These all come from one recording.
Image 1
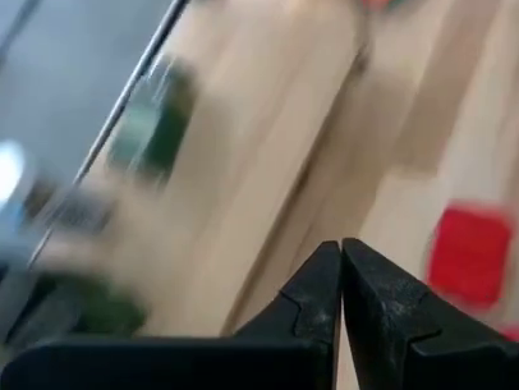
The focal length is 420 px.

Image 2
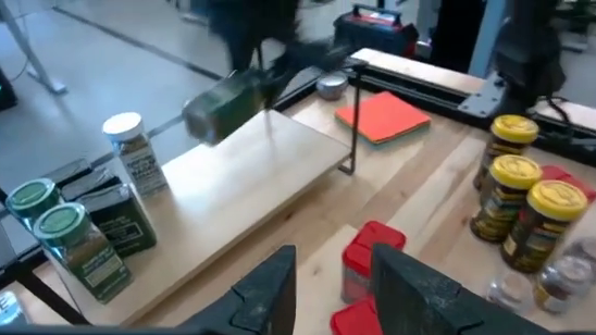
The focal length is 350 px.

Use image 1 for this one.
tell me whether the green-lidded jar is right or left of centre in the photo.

left

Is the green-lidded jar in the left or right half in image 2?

left

